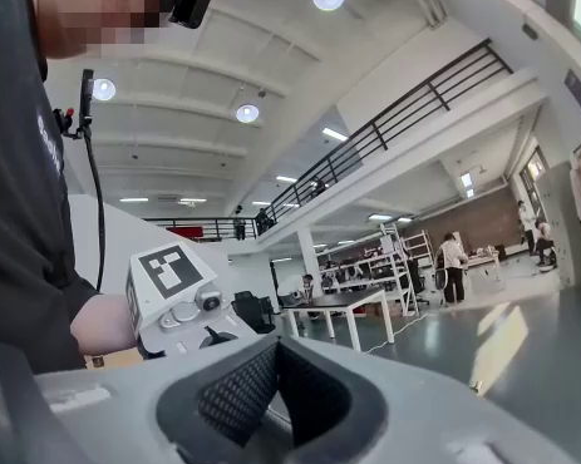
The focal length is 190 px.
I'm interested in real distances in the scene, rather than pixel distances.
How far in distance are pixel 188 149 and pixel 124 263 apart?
435.8cm

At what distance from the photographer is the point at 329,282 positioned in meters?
4.422

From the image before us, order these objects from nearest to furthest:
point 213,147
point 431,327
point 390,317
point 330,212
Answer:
point 431,327 → point 390,317 → point 330,212 → point 213,147

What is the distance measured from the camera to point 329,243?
20.383 ft

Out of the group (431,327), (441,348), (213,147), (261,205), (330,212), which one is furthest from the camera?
(261,205)

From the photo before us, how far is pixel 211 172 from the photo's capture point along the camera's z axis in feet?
22.664

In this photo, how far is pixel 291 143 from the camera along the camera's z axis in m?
5.123

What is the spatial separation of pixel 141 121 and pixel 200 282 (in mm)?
6545

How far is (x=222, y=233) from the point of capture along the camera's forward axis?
19.705ft

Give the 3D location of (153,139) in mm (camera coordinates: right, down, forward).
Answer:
(-4148, -2886, 4714)

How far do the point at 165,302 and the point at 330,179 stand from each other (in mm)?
4377

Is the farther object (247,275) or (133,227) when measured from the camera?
(247,275)

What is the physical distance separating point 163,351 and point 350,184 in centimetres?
375.6

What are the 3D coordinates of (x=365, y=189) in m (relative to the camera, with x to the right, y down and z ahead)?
(1.376, -0.772, 3.327)

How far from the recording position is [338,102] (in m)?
3.917

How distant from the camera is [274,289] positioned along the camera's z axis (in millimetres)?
7132

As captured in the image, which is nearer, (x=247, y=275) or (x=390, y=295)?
(x=390, y=295)

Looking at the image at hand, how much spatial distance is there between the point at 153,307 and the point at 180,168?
753.9cm

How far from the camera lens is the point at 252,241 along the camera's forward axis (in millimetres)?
6331

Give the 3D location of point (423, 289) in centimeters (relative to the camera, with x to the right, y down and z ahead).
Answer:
(309.0, 128.8, 379.8)

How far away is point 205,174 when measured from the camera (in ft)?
22.252

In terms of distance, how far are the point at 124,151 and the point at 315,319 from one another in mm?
7525

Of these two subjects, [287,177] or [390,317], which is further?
[287,177]
